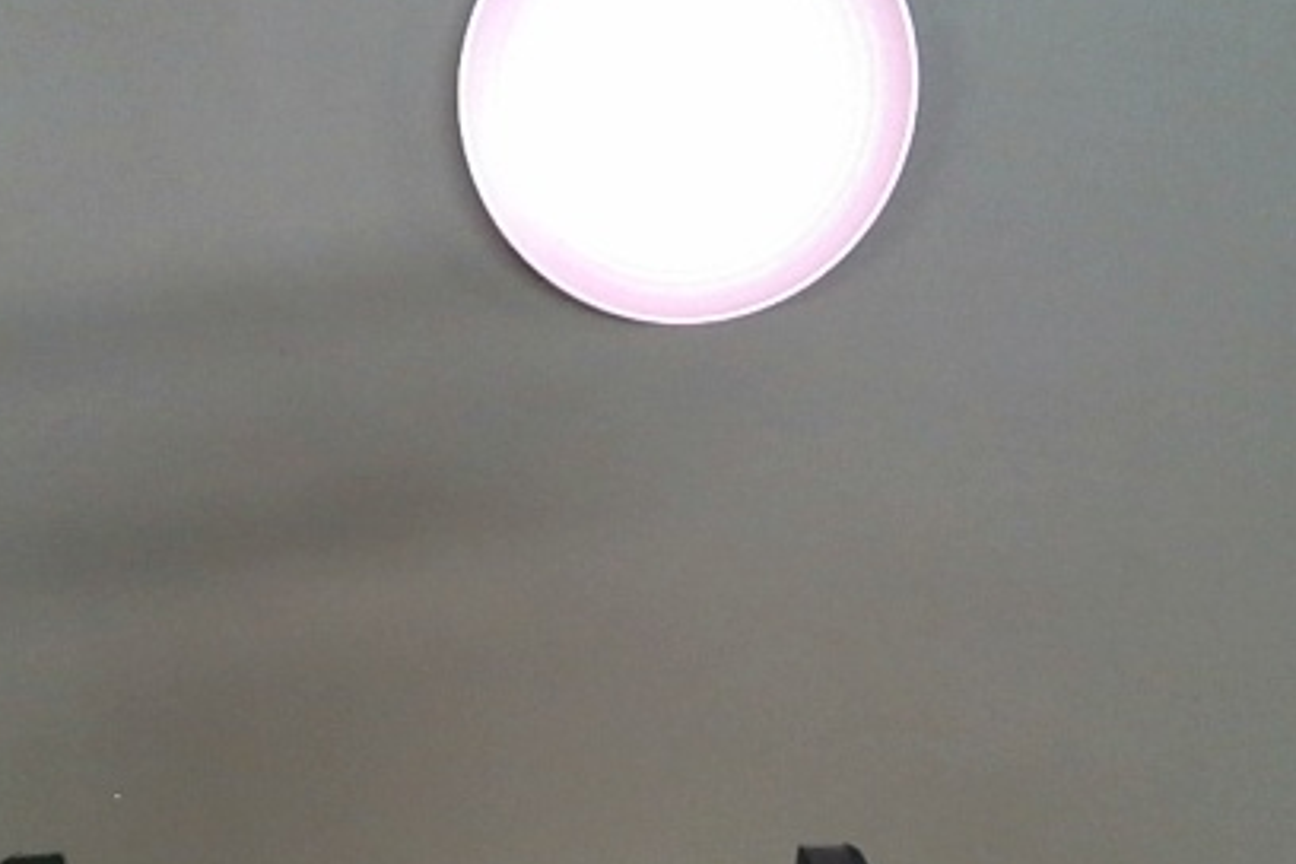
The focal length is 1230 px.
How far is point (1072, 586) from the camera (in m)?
0.60
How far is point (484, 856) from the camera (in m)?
0.65
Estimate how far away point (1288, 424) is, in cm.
57.2
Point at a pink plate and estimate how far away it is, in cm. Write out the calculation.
Location: (690, 87)
Opposite edges: (459, 87), (916, 87)
Span in the image = 916 − 459 = 457 px
Actual span ≈ 19.7 cm
Depth = focal length × actual span ÷ span in the image = 1230 × 19.7 ÷ 457 = 53.0 cm
